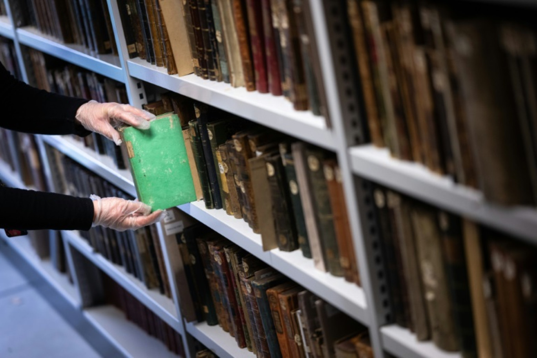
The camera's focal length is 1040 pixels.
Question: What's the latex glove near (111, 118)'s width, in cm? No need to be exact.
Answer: Roughly 8 centimeters.

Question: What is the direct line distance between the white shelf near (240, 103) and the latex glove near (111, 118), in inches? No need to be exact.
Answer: Roughly 18 inches.

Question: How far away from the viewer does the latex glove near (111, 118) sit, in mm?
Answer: Roughly 2209 millimeters.

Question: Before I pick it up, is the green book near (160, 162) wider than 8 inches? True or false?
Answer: False.

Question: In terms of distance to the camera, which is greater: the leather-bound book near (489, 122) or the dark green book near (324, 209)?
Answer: The dark green book.

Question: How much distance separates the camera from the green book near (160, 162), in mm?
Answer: Roughly 2075 millimeters.

